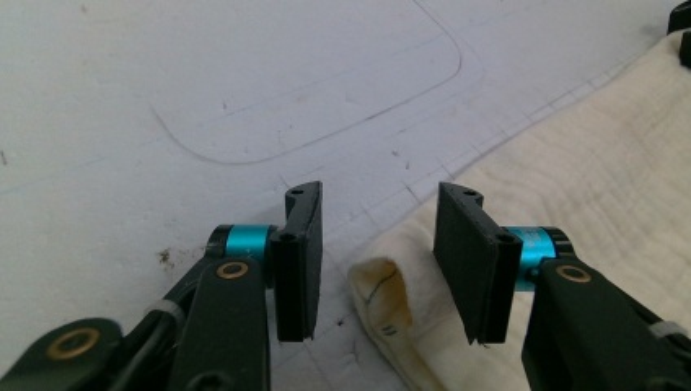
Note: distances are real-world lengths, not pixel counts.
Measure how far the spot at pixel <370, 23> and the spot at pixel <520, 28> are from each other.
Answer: roughly 3.7 inches
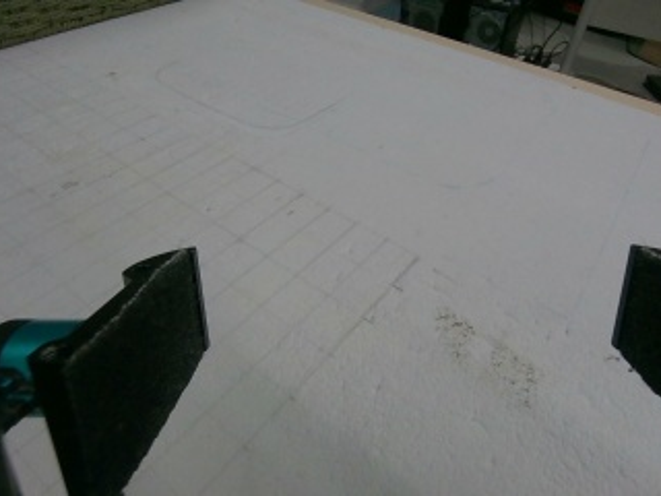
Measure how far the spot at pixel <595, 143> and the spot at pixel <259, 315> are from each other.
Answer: roughly 10.5 inches
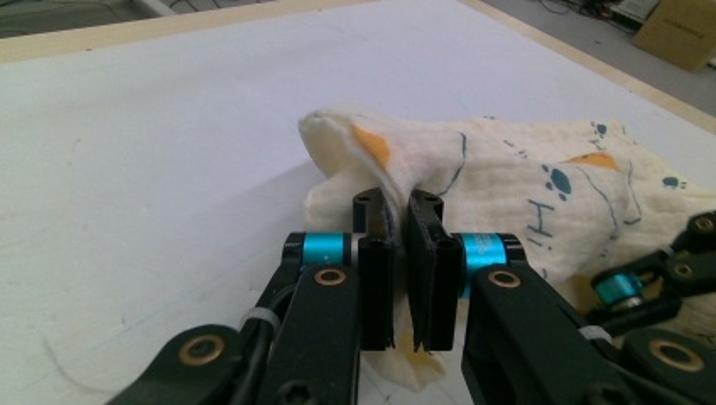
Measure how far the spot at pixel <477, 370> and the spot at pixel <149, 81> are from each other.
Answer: roughly 10.0 inches
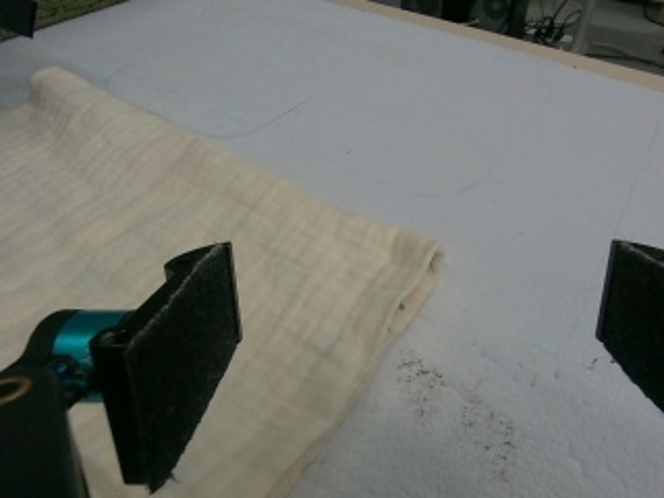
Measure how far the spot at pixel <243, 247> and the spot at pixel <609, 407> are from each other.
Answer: roughly 6.4 inches
